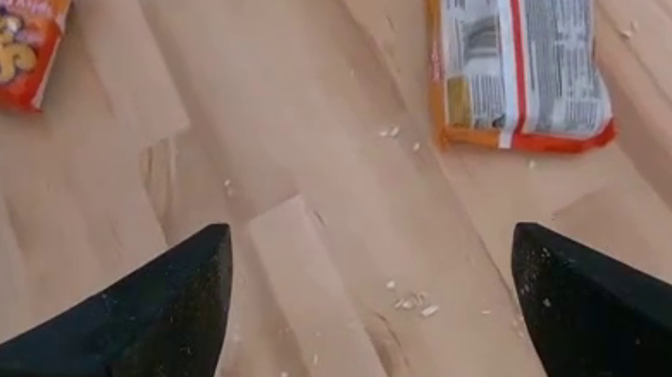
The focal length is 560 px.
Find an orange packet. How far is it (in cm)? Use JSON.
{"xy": [521, 98], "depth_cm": 35.2}
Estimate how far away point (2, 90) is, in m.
0.37
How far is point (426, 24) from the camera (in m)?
0.41
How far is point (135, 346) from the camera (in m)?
0.06
